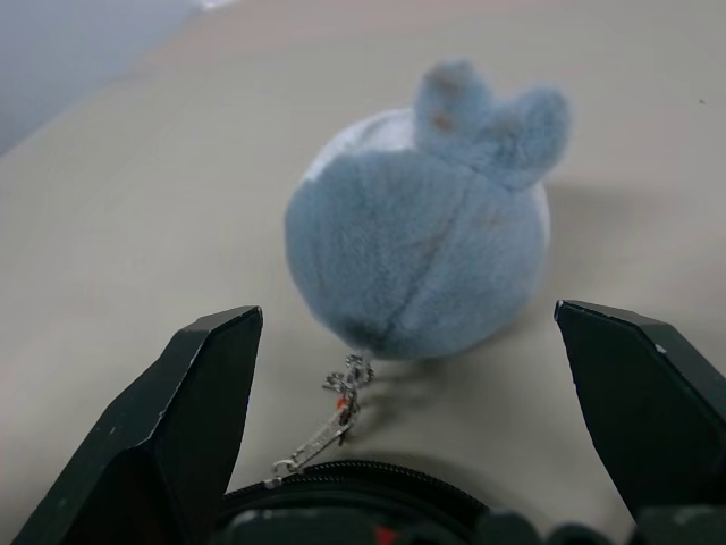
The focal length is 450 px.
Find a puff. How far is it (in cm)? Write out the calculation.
Position in the image: (421, 232)
Edges: (379, 355), (467, 65)
Size in pixels = sqrt((467 - 379)^2 + (355 - 65)^2) = 303 px
True size: about 7.5 cm
Depth = focal length * true size / size in pixels = 450 * 7.5 / 303 = 11.1 cm
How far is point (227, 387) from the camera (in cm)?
8.1
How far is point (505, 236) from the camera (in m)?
0.106
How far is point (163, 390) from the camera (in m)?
0.064
